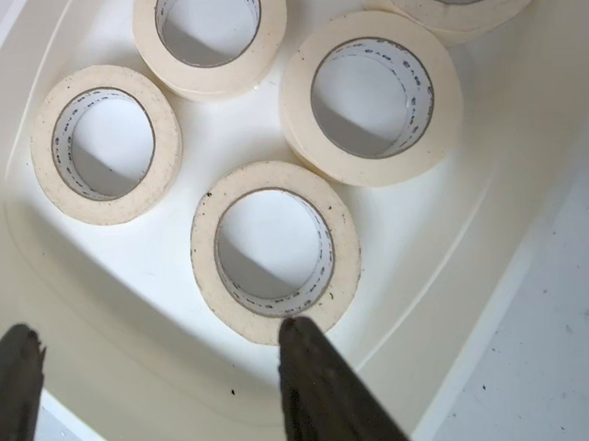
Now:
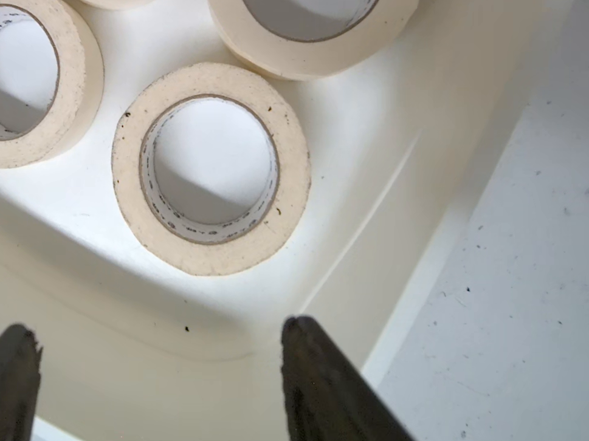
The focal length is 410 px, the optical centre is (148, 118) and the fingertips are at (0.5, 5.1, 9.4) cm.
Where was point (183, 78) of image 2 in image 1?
[259, 171]
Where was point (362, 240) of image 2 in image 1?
[401, 331]
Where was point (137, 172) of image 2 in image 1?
[212, 245]
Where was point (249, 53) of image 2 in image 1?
[315, 159]
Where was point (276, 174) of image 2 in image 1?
[329, 263]
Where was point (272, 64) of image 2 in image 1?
[333, 171]
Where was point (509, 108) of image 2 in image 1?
[533, 232]
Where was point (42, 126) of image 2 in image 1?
[133, 194]
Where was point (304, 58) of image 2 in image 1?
[361, 170]
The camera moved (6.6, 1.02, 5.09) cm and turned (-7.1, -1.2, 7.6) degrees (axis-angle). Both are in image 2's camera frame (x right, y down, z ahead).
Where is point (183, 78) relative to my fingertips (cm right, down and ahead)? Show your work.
In image 1: (259, 171)
Lens distortion: small
With the camera's turn undone = (259, 171) rotated by (7.1, 1.2, -7.6) degrees = (270, 105)
Parallax in x = 270 - 183 = 87 px
Pixels from centre = 270 - 148 = 122 px
Depth = (focal length * move right - pixels from centre * move ahead) / parallax = (410 * 6.6 - 122 * 5.09) / 87 = (2706 - 620.98) / 87 = 2085.02 / 87 = 24.0 cm
Right of the camera ≈ 2.1 cm
Down from the camera ≈ -2.2 cm
Offset = (right, down, depth) - fingertips = (2.1, -2.2, 24.0) - (0.5, 5.1, 9.4) = (1.6, -7.3, 14.6) cm
Is that point where the fingertips would close? no
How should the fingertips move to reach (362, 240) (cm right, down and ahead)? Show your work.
In image 1: (401, 331)
Lens distortion: small
With the camera's turn undone = (401, 331) rotated by (7.1, 1.2, -7.6) degrees = (422, 239)
Parallax in x = 422 - 362 = 60 px
Pixels from centre = 422 - 148 = 274 px
Depth = (focal length * move right - pixels from centre * move ahead) / parallax = (410 * 6.6 - 274 * 5.09) / 60 = (2706 - 1394.66) / 60 = 1311.34 / 60 = 21.9 cm
Right of the camera ≈ 11.4 cm
Down from the camera ≈ 6.1 cm
Offset = (right, down, depth) - fingertips = (11.4, 6.1, 21.9) - (0.5, 5.1, 9.4) = (10.9, 1.0, 12.5) cm
Is that point where the fingertips would close? no
